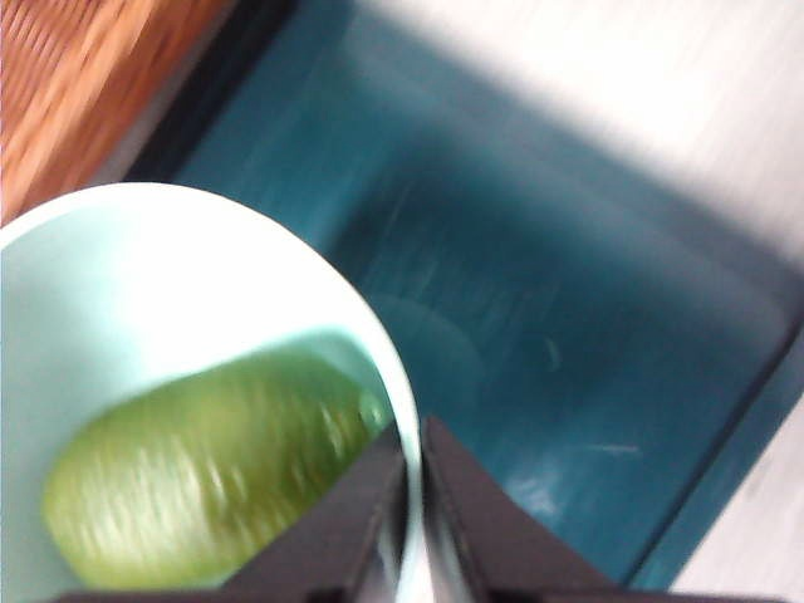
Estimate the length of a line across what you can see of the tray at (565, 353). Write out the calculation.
Physical size ≈ 27.1 cm
Edge pixels: (196, 71), (756, 458)
Size in pixels = √((756 − 196)² + (458 − 71)²) = 681 px
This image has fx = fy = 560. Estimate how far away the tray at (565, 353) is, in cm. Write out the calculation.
Distance from the camera = focal length × physical size / size in pixels = 560 × 27.1 / 681 = 22.3 cm
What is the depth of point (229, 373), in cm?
12.9
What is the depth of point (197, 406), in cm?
12.2
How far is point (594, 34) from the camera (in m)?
0.23
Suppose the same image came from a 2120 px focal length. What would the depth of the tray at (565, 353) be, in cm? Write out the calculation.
Distance from the camera = focal length × physical size / size in pixels = 2120 × 27.1 / 681 = 84.4 cm
